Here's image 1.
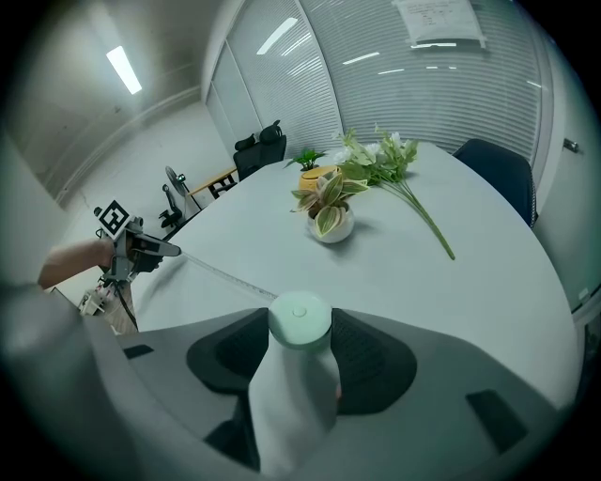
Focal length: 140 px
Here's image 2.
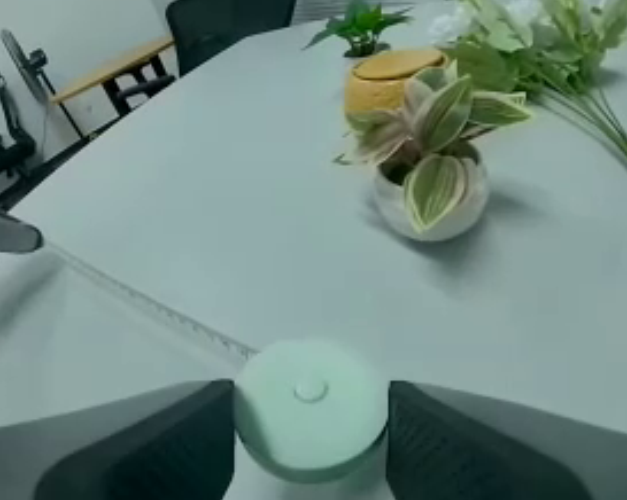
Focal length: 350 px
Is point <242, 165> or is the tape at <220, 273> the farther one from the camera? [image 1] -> Point <242, 165>
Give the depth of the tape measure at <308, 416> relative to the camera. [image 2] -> 4.1 in
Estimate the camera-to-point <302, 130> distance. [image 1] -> 42.6 in
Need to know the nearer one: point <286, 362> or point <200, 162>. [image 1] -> Point <286, 362>
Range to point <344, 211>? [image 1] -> 5.9 in
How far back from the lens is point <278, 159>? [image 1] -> 40.7 in
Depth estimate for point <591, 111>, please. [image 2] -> 9.0 in
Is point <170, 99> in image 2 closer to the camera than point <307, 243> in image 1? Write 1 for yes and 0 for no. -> 0
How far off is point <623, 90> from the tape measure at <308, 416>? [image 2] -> 14.7 in
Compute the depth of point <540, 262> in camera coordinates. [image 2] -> 6.4 in
